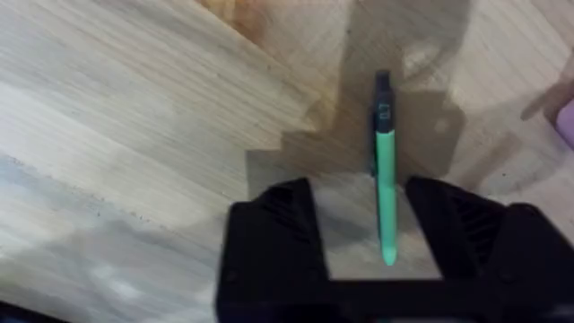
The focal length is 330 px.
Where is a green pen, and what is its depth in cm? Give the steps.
Pixel: (385, 184)
Edge pixels: (373, 168), (395, 167)
Size in pixels = √((395 − 373)² + (168 − 167)²) = 22 px
Actual size ≈ 1.3 cm
Distance from the camera = focal length × actual size / size in pixels = 330 × 1.3 / 22 = 19.5 cm
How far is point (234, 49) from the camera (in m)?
0.16
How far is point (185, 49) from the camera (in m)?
0.16
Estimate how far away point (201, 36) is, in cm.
15.8
